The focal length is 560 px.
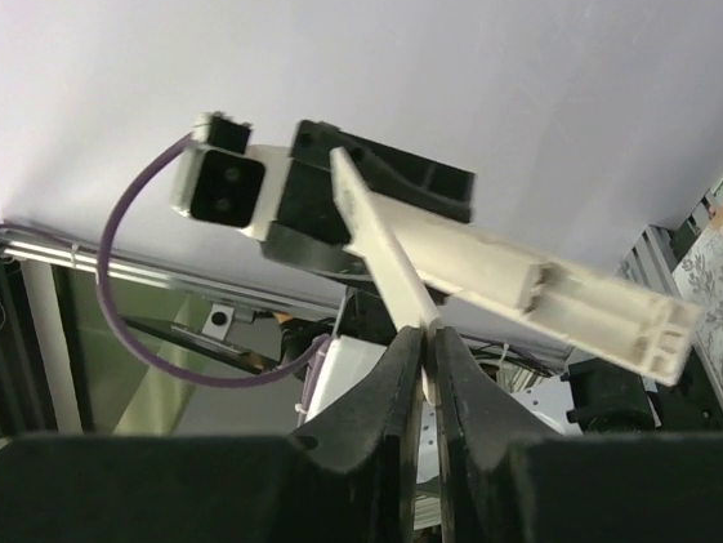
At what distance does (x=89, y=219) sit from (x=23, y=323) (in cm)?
286.5

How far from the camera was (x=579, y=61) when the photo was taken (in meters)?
0.616

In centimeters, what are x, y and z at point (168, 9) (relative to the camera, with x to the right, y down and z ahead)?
(-21.7, -29.8, 65.8)

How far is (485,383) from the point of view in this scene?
97 mm

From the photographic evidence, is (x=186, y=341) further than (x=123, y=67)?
Yes

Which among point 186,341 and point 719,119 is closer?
point 719,119

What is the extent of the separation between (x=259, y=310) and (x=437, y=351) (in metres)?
0.838

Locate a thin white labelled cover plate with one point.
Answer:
[383, 253]

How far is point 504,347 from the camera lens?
0.921 metres

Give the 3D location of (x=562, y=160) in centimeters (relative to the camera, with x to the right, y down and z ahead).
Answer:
(26.3, -14.5, 70.1)

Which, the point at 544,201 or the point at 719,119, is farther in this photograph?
the point at 544,201

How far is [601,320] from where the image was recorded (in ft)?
0.640

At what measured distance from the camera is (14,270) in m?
3.186

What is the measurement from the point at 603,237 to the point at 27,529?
2.714ft

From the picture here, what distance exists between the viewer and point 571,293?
7.98 inches

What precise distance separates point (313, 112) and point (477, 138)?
0.210 meters

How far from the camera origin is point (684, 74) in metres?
0.603

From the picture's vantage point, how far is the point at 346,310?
0.444 meters
